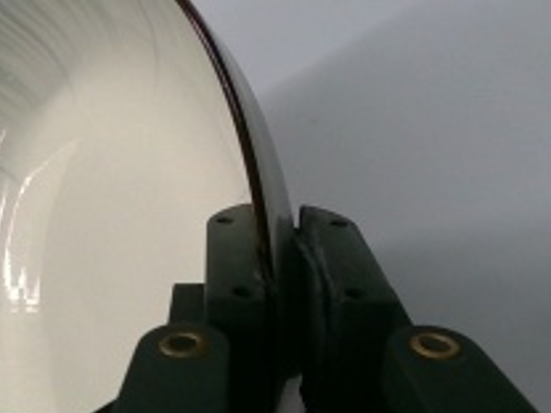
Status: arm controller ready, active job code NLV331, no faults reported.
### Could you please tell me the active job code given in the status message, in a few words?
NLV331

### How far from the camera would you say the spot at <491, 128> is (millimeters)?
Maybe 180 mm.

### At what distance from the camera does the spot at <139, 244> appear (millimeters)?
159 mm, roughly.

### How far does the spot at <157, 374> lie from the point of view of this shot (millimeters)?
Roughly 65 mm.

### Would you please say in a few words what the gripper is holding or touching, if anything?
A white dish with a dark rim

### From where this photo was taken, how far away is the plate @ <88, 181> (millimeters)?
The depth is 174 mm.

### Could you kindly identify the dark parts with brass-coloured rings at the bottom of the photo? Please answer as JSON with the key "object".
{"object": "gripper jaws"}

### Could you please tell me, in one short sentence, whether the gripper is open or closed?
The gripper is closed, apart from the thin edge between its jaws.

